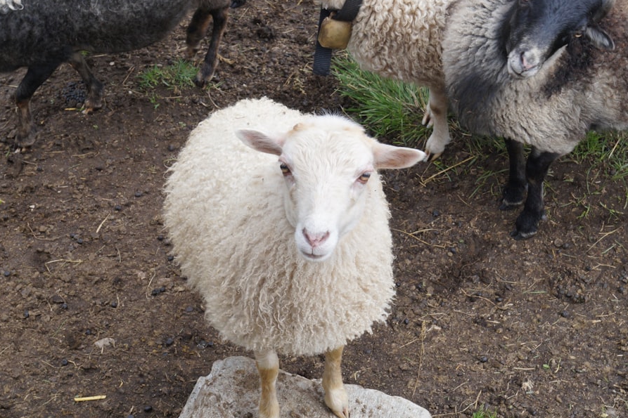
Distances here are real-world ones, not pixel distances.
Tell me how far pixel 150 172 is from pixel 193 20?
139 centimetres

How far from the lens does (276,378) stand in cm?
305

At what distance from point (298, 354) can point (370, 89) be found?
101 inches

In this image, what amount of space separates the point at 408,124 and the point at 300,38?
144cm

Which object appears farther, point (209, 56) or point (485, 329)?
point (209, 56)

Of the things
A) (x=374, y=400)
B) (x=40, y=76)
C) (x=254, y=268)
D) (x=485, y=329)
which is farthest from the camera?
(x=40, y=76)

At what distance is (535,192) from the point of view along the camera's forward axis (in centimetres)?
402

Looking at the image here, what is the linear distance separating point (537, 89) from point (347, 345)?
1.87 m

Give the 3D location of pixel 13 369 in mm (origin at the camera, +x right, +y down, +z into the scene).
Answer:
(-1698, 911, 3504)

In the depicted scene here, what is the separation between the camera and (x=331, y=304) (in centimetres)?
258

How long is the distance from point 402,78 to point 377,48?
0.27m

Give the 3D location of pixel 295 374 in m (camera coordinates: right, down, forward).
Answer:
(-0.10, 0.89, 3.31)

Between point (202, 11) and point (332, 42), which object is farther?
point (202, 11)

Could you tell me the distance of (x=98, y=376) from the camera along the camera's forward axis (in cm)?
351

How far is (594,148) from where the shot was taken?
4403 millimetres

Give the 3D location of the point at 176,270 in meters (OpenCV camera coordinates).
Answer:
(-0.91, 0.40, 4.08)

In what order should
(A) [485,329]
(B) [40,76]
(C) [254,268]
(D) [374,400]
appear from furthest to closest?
1. (B) [40,76]
2. (A) [485,329]
3. (D) [374,400]
4. (C) [254,268]

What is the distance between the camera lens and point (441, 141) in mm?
4443

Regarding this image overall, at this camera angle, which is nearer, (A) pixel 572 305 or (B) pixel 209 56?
(A) pixel 572 305

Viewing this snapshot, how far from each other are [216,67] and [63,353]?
2707mm

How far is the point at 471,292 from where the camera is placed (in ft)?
12.8

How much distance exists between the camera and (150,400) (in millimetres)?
3416

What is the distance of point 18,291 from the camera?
12.9ft
